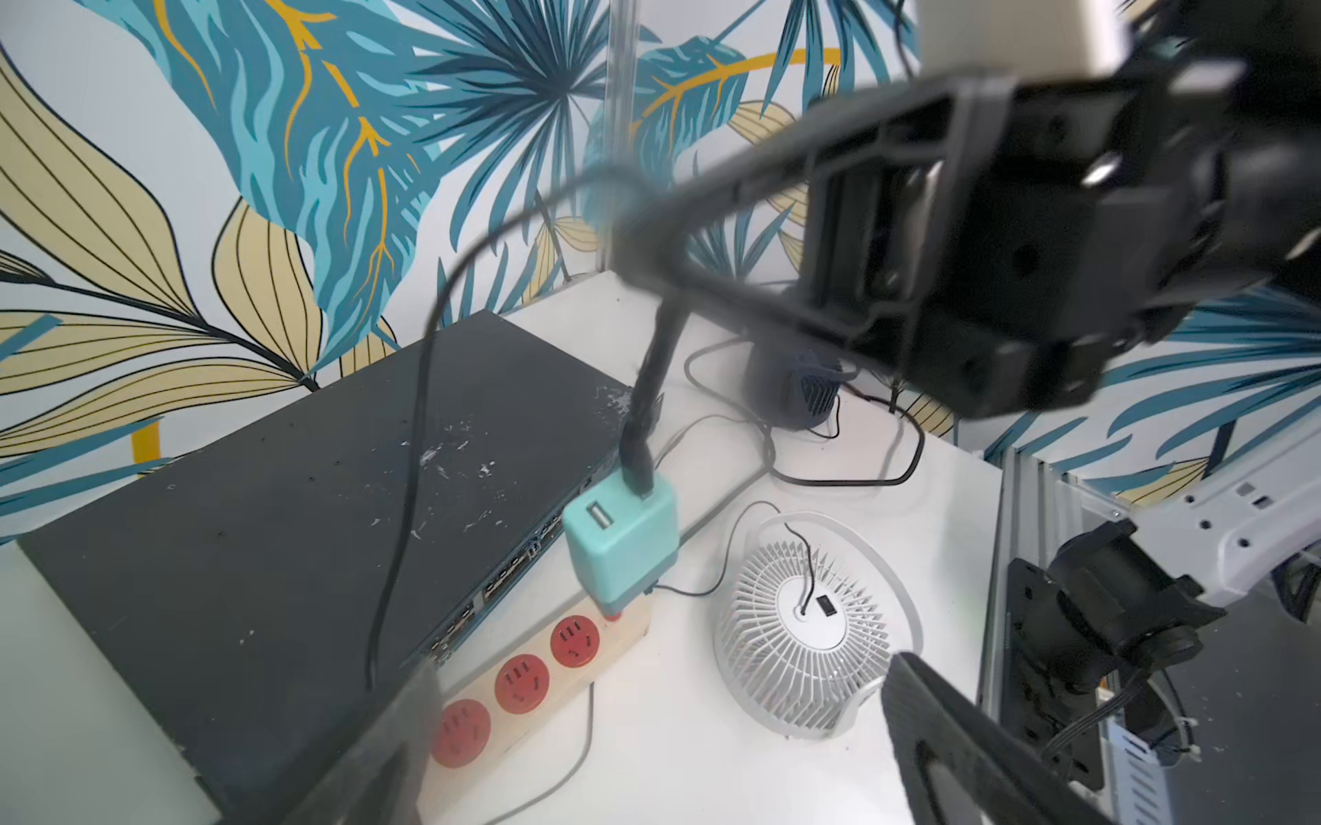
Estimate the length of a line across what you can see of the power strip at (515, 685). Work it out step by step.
Physical size ≈ 5.5 cm
Edges: (492, 660), (546, 720)
Apparent size = √((546 - 492)² + (720 - 660)²) = 81 px
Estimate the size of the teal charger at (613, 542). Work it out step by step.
Physical size ≈ 4.3 cm
Edges: (575, 571), (675, 497)
Apparent size = √((675 - 575)² + (571 - 497)²) = 124 px
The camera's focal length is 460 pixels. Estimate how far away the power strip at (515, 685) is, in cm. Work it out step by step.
Depth = focal length × physical size / apparent size = 460 × 5.5 / 81 = 31.2 cm
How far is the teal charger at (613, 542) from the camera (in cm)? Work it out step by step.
Depth = focal length × physical size / apparent size = 460 × 4.3 / 124 = 16.0 cm
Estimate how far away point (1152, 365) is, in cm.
54.7
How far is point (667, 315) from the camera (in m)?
0.124
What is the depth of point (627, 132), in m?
0.779
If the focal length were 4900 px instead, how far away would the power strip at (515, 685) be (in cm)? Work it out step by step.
Depth = focal length × physical size / apparent size = 4900 × 5.5 / 81 = 332.7 cm
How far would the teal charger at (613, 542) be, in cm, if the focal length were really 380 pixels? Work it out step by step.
Depth = focal length × physical size / apparent size = 380 × 4.3 / 124 = 13.2 cm
